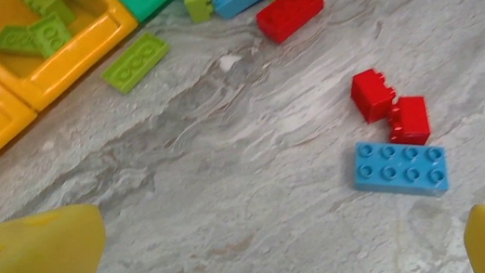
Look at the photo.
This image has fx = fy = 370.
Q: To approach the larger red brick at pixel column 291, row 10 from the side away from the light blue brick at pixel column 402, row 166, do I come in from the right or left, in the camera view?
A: left
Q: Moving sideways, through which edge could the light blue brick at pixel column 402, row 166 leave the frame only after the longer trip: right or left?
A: left
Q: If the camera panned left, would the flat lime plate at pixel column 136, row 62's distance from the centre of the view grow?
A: no
